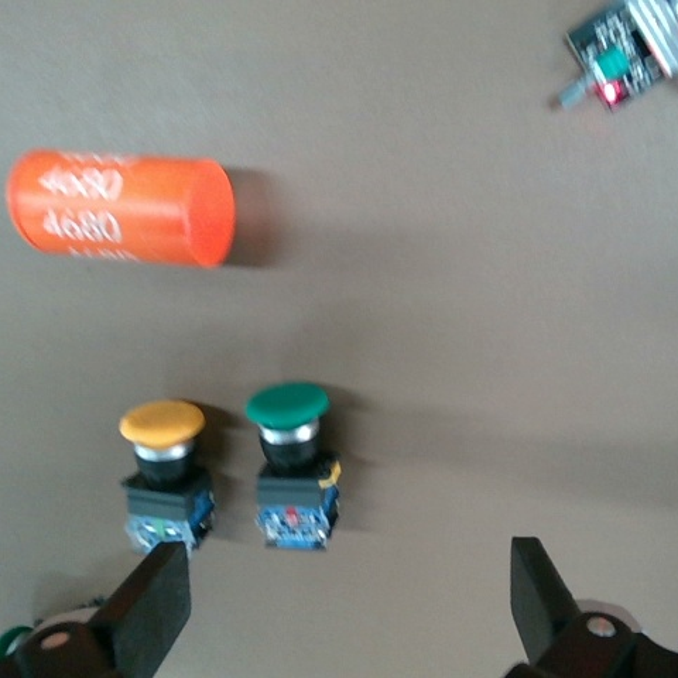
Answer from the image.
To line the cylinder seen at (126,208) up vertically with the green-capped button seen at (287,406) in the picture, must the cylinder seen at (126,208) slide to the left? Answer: no
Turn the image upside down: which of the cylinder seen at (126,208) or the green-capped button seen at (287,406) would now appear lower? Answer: the cylinder
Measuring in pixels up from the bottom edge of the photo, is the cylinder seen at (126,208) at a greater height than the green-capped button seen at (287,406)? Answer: yes
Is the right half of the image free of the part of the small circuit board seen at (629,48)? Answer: no
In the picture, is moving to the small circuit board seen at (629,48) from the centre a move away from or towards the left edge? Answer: away from
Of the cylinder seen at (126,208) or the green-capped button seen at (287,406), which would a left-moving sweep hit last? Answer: the cylinder
